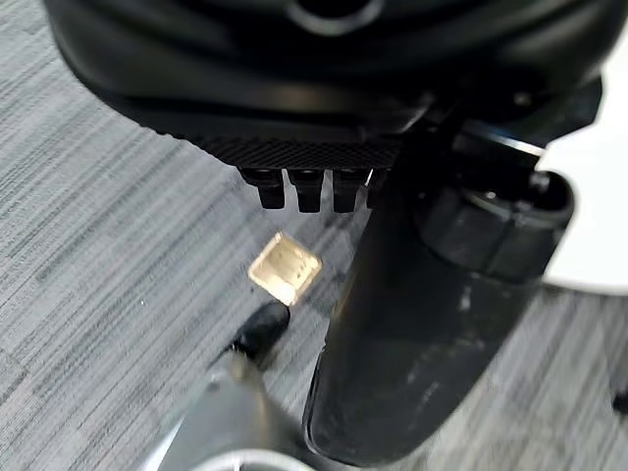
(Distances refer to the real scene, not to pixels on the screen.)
- spatial distance the spot at x=148, y=413 to the spot at x=542, y=440: 80.0 cm
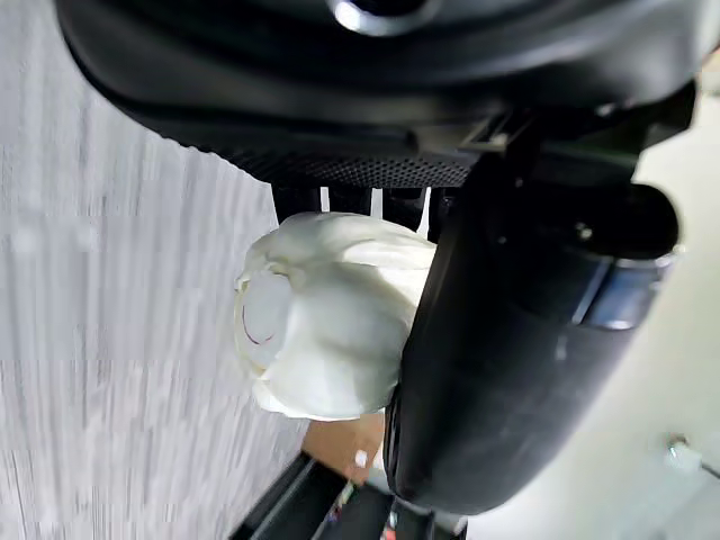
- spatial distance the spot at x=144, y=396 to the spot at x=136, y=412: 5.2 cm
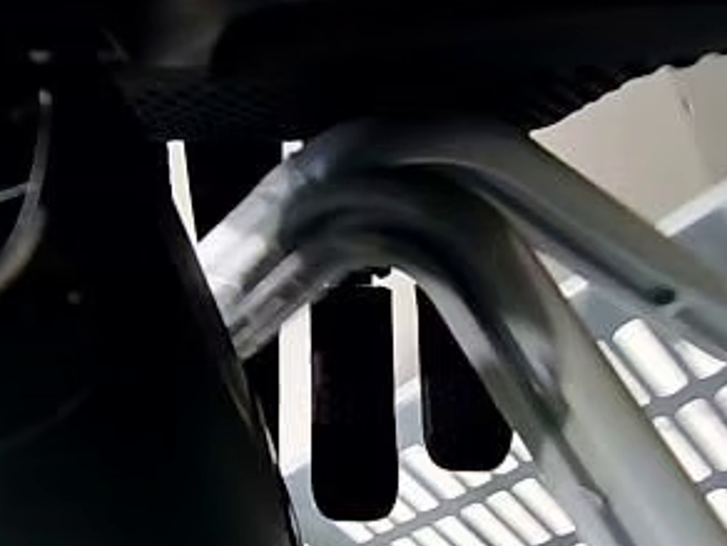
- spatial distance the spot at x=534, y=382 to the spot at x=255, y=325: 3.3 cm
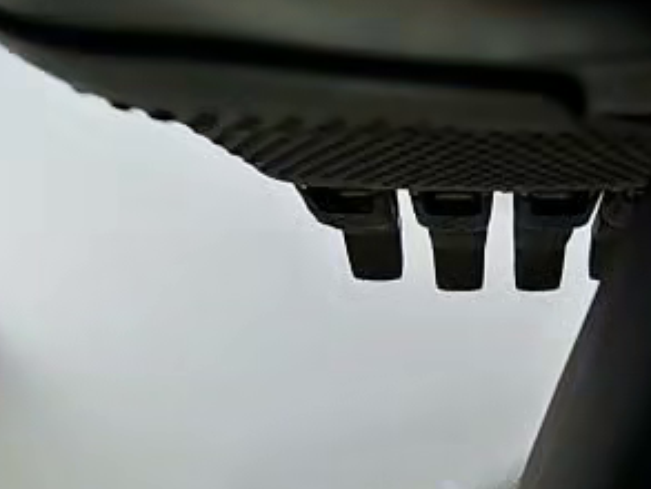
- spatial distance the spot at x=576, y=458 to the spot at x=634, y=458: 0.8 cm
